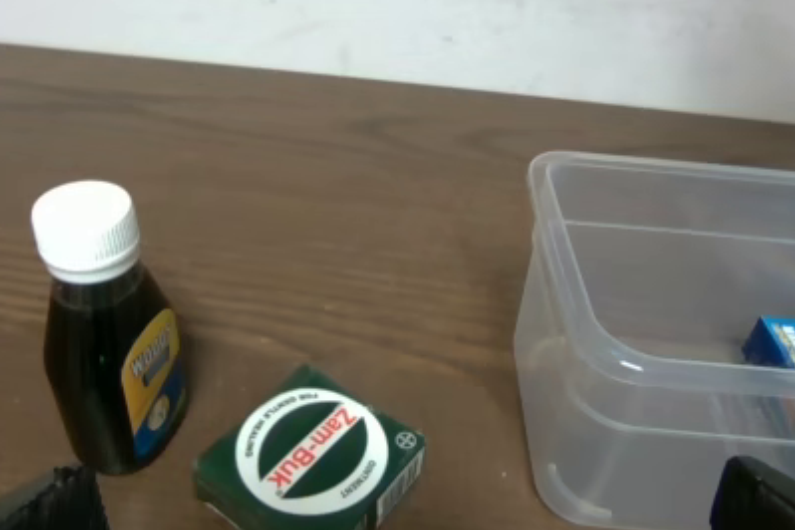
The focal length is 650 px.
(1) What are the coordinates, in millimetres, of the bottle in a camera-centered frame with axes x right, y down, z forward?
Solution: (-94, 23, 215)
